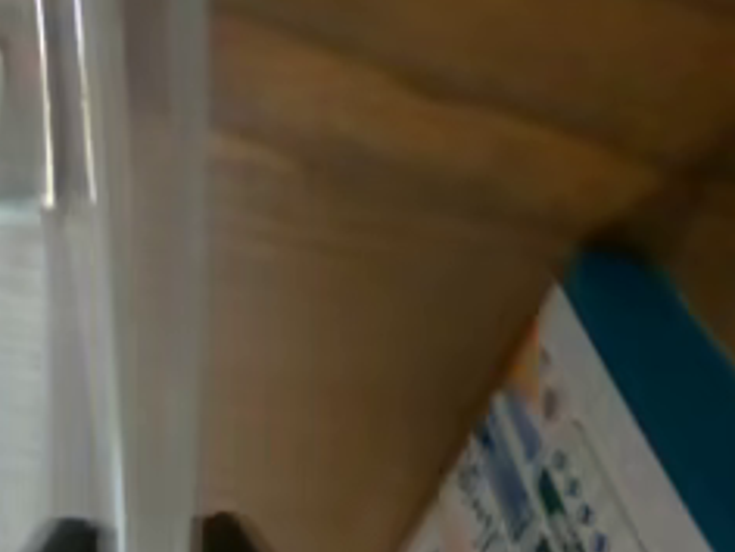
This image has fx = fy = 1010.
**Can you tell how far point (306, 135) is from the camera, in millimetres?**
184 millimetres, roughly.

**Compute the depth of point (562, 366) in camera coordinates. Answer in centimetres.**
About 20.4 centimetres from the camera.

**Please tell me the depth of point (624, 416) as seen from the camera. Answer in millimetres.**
About 182 millimetres from the camera.

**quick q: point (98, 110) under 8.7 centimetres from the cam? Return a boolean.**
False

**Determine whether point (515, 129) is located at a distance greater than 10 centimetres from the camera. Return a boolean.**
True

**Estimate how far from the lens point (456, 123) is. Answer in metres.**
0.190 metres from the camera.

